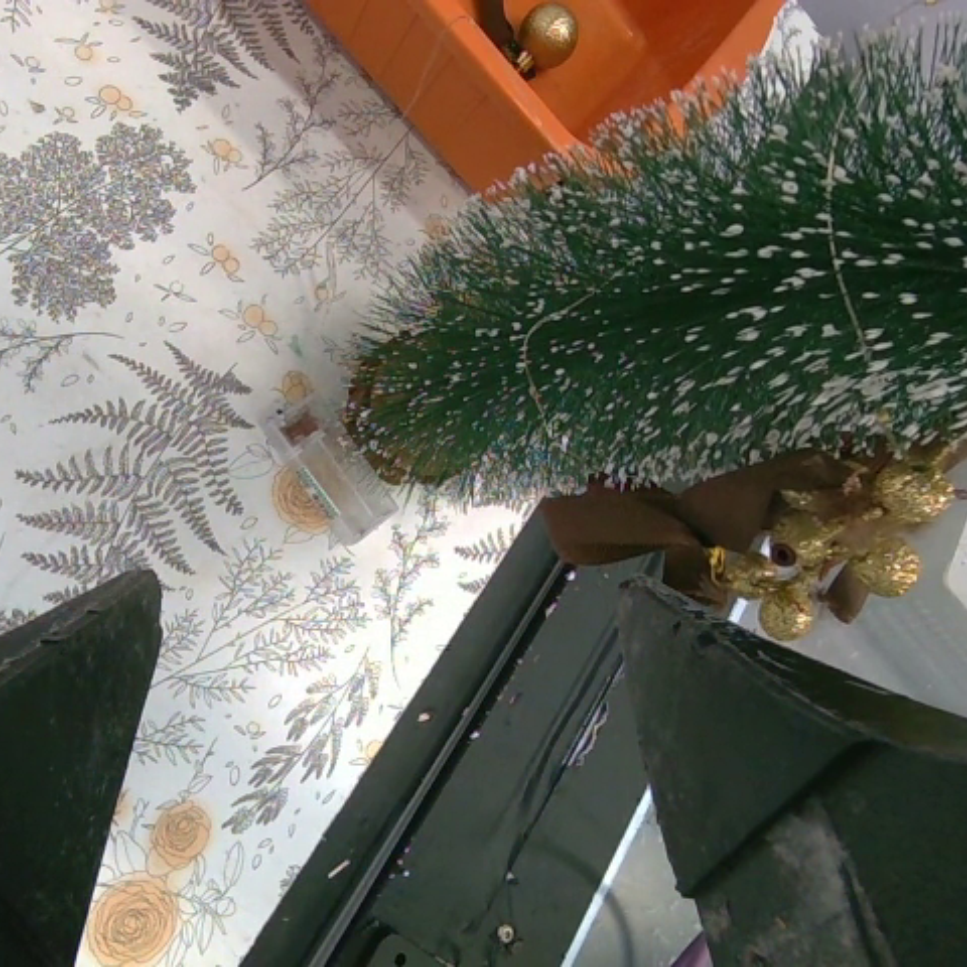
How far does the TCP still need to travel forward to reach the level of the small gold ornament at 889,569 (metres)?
Approx. 0.026 m.
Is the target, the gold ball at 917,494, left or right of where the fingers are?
It's right for the gold ball at 917,494.
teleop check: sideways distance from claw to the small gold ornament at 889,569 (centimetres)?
That's 12.1 cm right.
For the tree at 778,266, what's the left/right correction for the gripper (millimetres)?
Probably 83 mm right.
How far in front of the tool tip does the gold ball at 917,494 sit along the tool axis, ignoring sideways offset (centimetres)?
That'd be 2.8 cm.
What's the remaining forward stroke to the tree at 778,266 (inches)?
Still 2.5 in.
